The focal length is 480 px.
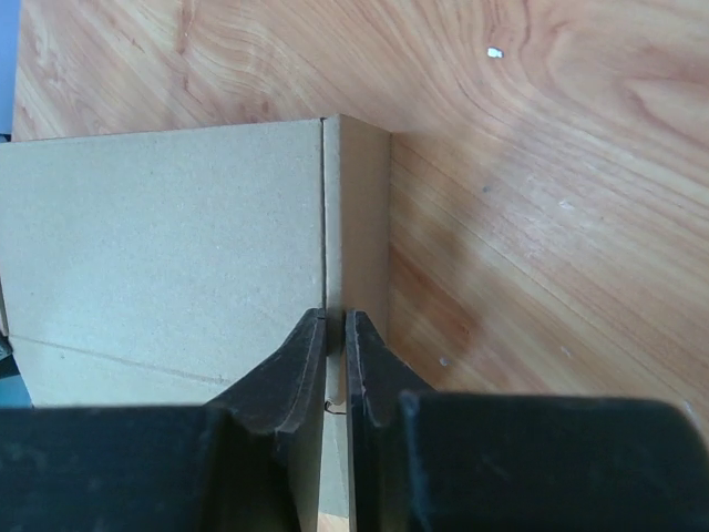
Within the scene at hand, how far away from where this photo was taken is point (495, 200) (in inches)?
6.23

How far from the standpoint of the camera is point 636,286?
13.4cm

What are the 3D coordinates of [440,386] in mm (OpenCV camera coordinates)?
(32, 45, 181)

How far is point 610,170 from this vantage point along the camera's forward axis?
0.442ft

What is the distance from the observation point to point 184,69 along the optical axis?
0.274 metres

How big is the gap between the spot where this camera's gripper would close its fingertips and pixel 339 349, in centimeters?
1.1

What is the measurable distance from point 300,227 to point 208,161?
41 mm

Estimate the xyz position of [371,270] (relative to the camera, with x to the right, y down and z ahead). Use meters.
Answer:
(0.006, 0.002, 0.171)

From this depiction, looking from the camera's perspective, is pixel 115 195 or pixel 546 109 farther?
pixel 115 195

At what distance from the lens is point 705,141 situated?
120mm

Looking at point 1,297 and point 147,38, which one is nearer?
point 1,297

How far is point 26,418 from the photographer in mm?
33

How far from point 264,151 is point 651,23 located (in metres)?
0.111

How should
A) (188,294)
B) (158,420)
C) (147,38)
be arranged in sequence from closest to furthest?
1. (158,420)
2. (188,294)
3. (147,38)

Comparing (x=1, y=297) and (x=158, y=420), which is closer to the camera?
(x=158, y=420)

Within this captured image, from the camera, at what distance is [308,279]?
149 millimetres

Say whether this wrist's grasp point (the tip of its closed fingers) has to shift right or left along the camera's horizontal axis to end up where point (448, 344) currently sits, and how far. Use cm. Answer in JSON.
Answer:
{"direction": "right", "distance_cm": 4.6}

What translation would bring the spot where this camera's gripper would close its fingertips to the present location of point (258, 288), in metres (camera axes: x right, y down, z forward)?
(-0.020, -0.010, 0.008)

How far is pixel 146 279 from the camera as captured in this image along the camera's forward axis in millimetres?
177

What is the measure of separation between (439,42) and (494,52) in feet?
0.072

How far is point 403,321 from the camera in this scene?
18.9 cm

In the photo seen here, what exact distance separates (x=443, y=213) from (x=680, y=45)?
0.080 meters

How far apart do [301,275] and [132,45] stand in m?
0.261

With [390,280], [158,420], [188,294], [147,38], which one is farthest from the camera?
[147,38]

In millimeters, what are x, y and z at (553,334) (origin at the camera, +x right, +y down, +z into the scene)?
(62, 21, 151)

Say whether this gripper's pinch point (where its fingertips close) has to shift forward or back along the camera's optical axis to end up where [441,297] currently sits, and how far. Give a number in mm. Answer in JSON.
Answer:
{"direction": "forward", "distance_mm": 27}

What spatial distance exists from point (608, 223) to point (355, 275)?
7.6 centimetres
